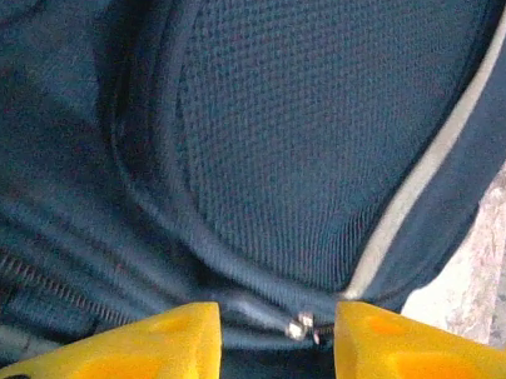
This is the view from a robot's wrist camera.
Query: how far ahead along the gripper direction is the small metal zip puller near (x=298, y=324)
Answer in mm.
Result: 45 mm
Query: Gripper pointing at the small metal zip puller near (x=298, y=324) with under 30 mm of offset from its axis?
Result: No
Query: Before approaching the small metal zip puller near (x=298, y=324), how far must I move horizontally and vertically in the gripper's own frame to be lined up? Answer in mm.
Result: Right 7 mm; down 45 mm
